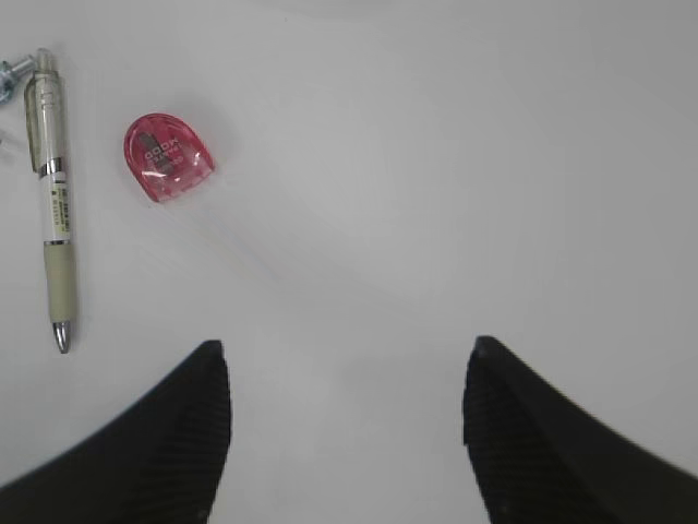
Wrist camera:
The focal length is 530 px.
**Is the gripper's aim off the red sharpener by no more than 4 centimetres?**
No.

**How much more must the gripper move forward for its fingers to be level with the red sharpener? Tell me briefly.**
16.7 centimetres.

